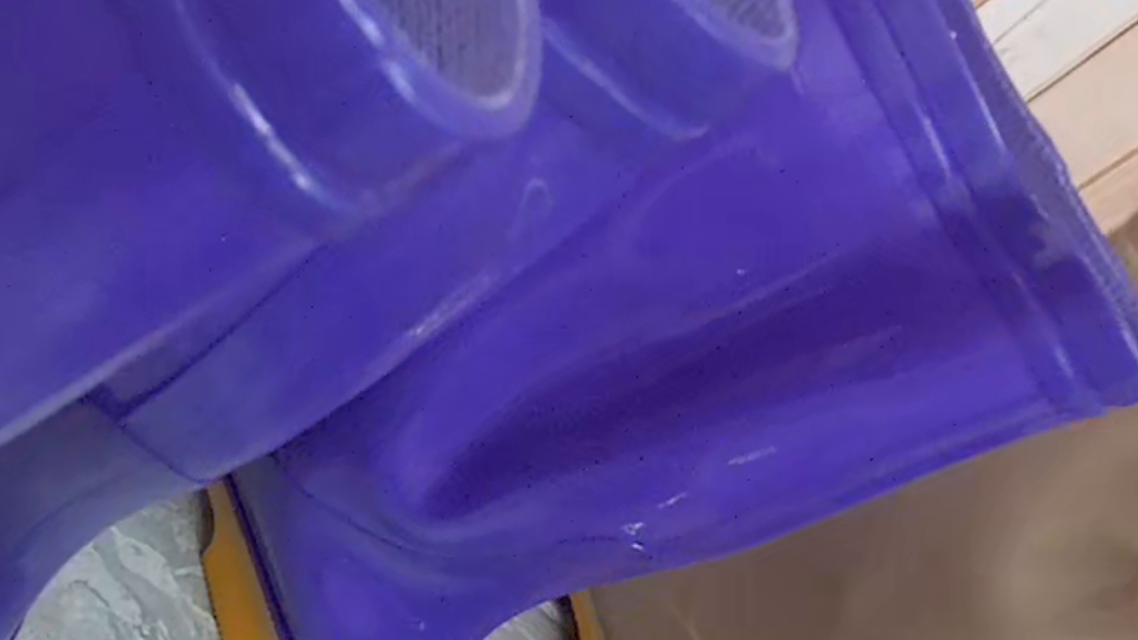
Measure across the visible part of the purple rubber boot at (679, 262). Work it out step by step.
Physical size: about 25.3 cm
Edges: (216, 523), (1006, 79)
Size in pixels = sqrt((1006 - 216)^2 + (523 - 79)^2) = 906 px
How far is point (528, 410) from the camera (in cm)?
30.3
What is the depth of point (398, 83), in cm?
8.1
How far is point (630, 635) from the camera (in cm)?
43.8
